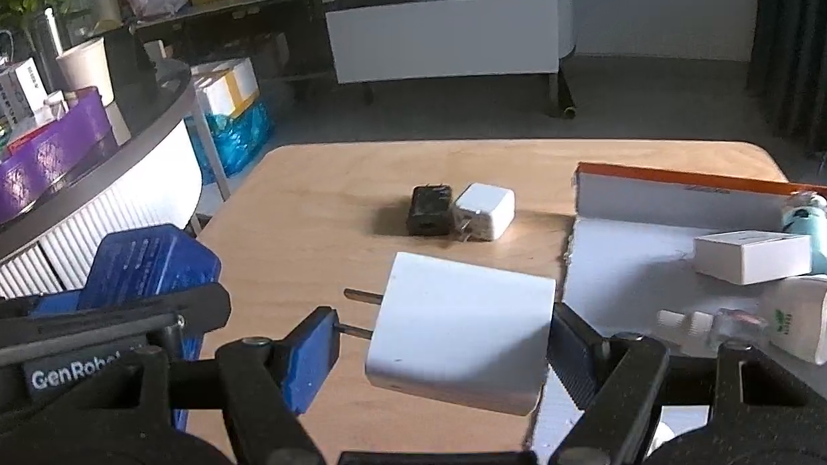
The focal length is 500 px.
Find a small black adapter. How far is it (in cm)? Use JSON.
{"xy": [432, 210], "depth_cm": 40.6}
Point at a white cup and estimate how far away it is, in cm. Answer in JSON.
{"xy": [813, 317], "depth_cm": 22.4}
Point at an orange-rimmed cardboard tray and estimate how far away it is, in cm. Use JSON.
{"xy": [669, 179], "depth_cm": 36.1}
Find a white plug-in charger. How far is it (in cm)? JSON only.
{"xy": [461, 343], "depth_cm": 11.0}
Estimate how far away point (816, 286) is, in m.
0.228
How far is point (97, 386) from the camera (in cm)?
6.7
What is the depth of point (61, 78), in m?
0.599
